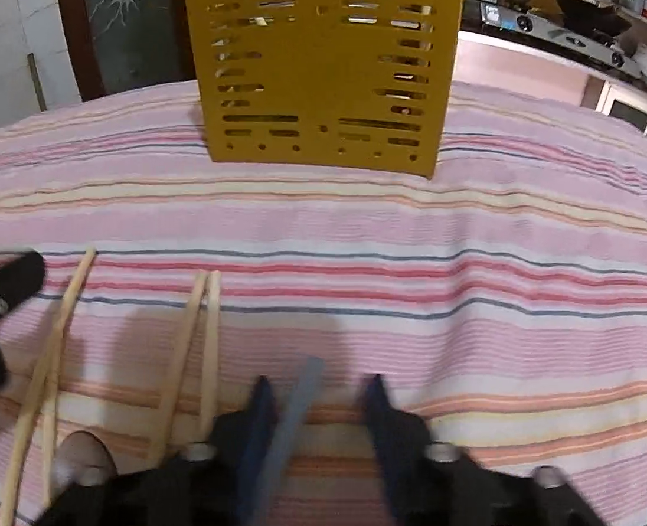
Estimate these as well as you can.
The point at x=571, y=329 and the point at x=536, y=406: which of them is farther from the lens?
The point at x=571, y=329.
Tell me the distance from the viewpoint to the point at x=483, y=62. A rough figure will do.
843 mm.
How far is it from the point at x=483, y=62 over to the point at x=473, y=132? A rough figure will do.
818 mm.
